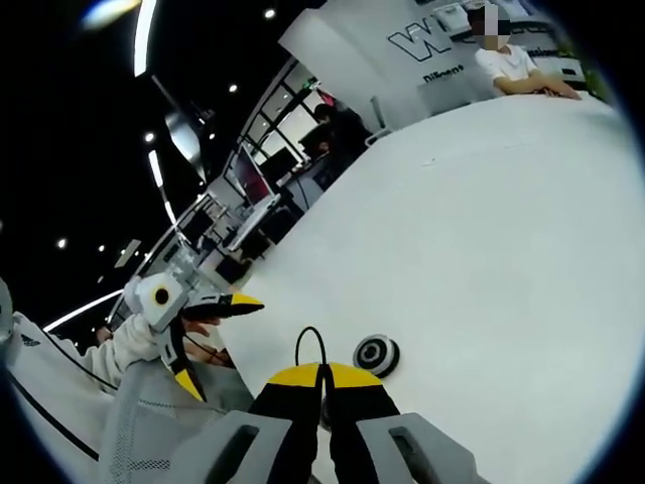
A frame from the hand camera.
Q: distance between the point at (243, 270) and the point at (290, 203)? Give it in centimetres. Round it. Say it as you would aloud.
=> Two hundred fifty centimetres
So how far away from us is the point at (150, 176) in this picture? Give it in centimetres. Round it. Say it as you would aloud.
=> Two hundred thirty-six centimetres
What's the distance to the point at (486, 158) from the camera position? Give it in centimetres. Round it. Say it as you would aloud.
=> Twenty-eight centimetres
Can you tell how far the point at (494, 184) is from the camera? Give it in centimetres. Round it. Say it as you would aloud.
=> Twenty-three centimetres
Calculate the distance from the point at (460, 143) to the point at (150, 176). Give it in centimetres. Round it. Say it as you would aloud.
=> Three hundred eighty centimetres
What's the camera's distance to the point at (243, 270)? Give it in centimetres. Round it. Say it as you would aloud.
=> Three hundred five centimetres
